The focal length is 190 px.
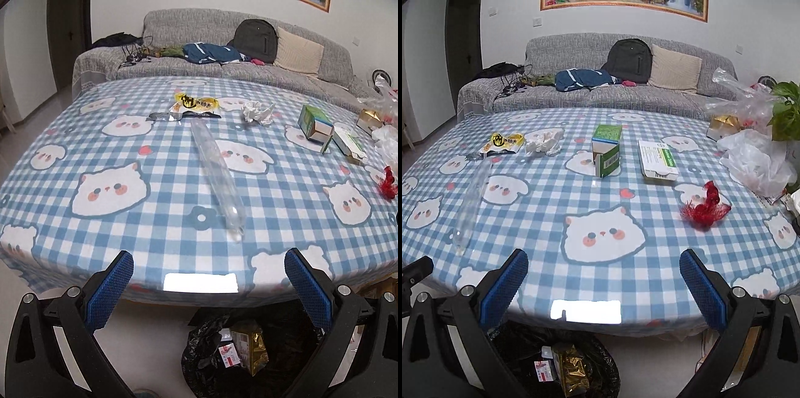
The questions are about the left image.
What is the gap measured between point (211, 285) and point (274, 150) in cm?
22.8

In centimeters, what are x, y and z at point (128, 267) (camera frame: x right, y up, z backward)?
(-4.3, -4.1, -10.4)

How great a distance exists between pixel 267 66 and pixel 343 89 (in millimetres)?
827

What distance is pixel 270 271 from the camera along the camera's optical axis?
0.161 metres

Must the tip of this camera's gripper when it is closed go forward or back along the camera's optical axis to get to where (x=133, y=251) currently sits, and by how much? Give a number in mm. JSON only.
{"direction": "forward", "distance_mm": 38}

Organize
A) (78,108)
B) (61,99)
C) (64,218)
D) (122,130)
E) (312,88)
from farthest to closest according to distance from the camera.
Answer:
1. (61,99)
2. (312,88)
3. (78,108)
4. (122,130)
5. (64,218)

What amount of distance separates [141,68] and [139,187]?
3.216 ft

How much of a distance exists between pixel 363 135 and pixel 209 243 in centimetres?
60.8

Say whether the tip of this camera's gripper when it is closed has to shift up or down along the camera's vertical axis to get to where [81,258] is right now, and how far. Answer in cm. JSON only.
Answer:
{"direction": "down", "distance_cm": 2.4}

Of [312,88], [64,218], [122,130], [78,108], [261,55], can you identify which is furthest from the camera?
[261,55]

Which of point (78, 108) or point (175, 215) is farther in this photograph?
point (78, 108)

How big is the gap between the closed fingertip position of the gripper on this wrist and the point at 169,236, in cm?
6.2

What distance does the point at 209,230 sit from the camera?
187mm

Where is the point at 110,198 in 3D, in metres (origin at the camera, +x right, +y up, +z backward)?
(-0.105, 0.001, -0.207)

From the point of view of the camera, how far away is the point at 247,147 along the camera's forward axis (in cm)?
27.8

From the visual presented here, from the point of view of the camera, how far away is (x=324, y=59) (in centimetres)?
103.7

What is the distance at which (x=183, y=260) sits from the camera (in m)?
0.166

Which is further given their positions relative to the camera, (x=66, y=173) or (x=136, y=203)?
(x=66, y=173)

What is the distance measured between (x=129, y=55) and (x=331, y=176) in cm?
139.4

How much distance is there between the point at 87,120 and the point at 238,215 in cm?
37.2

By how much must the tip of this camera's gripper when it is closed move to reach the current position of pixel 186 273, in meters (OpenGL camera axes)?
(-0.017, -0.030, -0.029)

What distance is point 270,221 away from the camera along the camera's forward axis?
7.72 inches

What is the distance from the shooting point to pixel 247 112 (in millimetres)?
297

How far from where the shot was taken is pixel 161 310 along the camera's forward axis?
1.719 ft

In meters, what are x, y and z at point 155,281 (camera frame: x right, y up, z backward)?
(-0.039, -0.073, -0.154)

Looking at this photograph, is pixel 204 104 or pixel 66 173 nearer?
pixel 66 173

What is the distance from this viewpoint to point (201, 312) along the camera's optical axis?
0.344 meters
